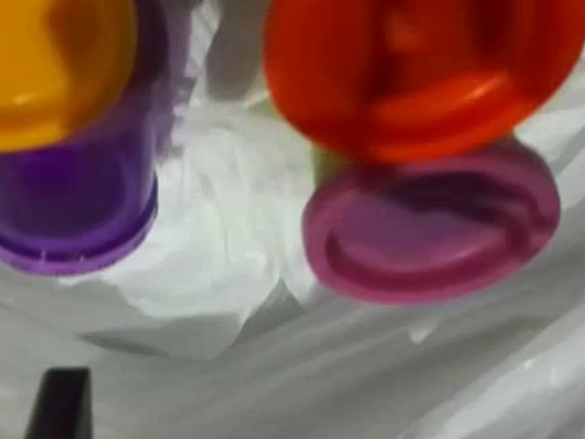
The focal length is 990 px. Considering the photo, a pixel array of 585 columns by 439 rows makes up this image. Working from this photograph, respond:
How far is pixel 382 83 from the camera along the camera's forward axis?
0.174 meters

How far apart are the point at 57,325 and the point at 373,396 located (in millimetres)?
103

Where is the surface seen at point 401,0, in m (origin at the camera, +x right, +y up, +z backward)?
(0.017, 0.034, -0.162)

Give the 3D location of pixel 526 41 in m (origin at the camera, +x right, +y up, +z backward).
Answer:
(0.038, 0.029, -0.170)

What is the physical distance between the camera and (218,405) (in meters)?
0.300

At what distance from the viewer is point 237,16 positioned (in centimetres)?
21.4

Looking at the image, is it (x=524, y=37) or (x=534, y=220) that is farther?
(x=534, y=220)

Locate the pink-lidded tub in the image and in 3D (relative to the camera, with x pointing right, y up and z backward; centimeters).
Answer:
(432, 228), at (2.8, -0.2, -21.1)

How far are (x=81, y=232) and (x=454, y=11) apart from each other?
99 mm

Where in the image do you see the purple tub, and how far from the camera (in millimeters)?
(61, 197), 213 millimeters

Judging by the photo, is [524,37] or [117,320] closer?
[524,37]

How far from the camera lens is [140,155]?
21.7 cm

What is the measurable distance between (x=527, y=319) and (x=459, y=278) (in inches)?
1.79

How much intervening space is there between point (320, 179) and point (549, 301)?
0.087 m

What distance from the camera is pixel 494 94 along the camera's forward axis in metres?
0.176

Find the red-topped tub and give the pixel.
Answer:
(425, 11)

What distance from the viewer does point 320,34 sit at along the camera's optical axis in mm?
164

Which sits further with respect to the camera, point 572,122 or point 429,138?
point 572,122

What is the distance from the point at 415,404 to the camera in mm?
260

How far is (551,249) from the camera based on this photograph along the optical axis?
278mm
